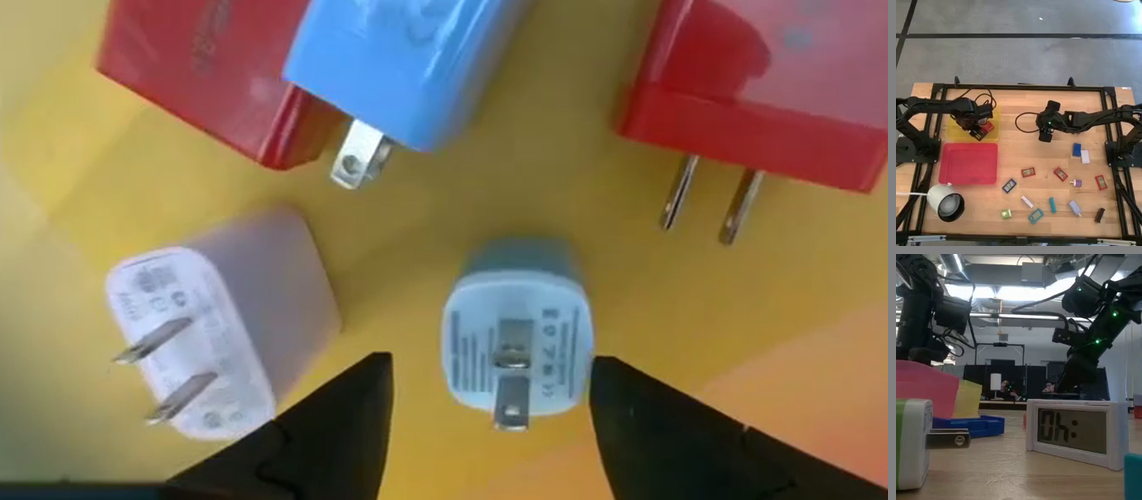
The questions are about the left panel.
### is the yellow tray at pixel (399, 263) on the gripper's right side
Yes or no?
no

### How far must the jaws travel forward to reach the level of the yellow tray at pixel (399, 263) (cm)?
4.2 cm

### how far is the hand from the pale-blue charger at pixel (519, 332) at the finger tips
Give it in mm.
11 mm

